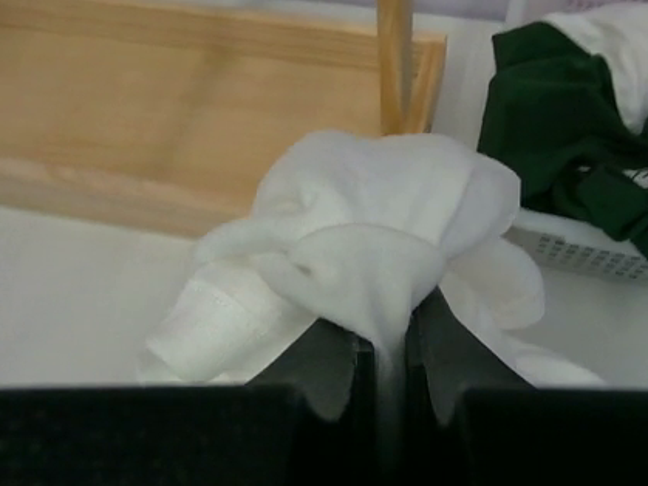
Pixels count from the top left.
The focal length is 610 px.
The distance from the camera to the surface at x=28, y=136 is 59.3 centimetres.
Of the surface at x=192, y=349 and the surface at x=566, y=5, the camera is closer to the surface at x=192, y=349.
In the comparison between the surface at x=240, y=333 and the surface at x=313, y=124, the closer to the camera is the surface at x=240, y=333.
